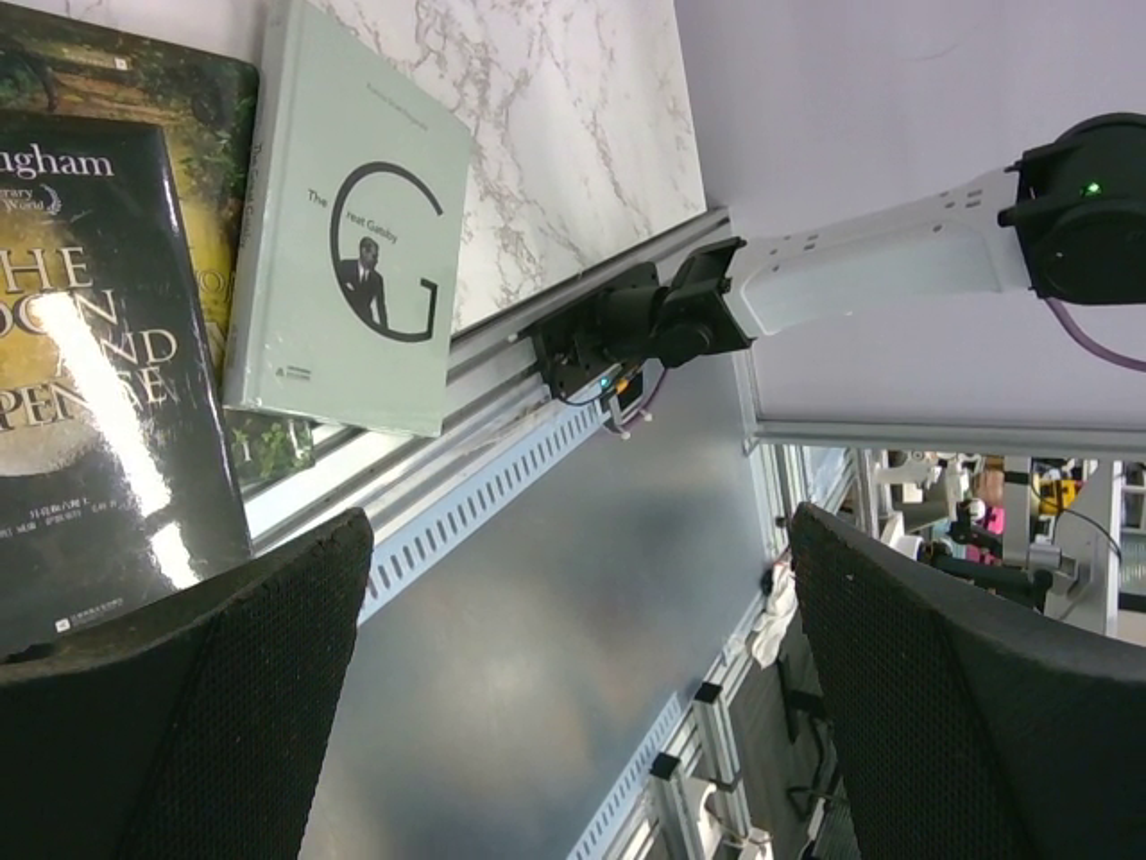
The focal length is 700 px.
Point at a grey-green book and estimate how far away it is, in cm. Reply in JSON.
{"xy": [360, 160], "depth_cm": 39.6}
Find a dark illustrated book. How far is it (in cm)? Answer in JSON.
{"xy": [120, 506], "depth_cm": 30.2}
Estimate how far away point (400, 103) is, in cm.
42.3
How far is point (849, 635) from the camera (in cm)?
11.3
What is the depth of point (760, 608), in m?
0.98
